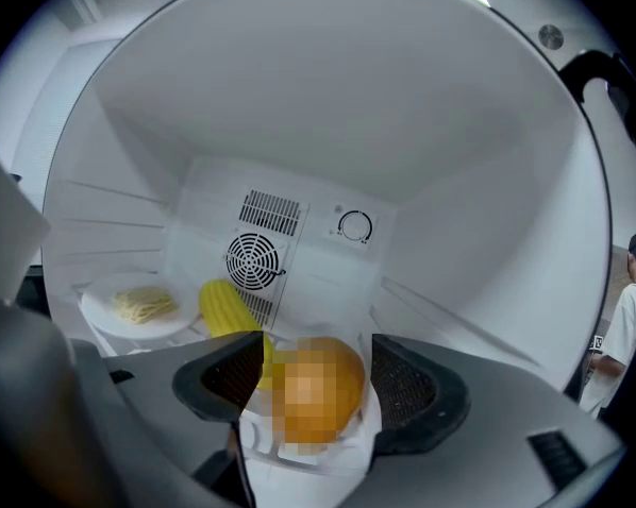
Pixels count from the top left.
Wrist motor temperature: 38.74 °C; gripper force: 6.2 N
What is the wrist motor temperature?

The wrist motor temperature is 38.74 °C.

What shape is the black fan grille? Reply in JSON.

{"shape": "circle"}

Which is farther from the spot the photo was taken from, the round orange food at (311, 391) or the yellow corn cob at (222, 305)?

The yellow corn cob

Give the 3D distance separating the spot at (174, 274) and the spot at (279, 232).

About 21.1 cm

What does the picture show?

A gripper's jaws are around a round orange item inside a white compartment with vents, next to a ridged yellow item like a corn cob and a white plate of pale yellow strands.

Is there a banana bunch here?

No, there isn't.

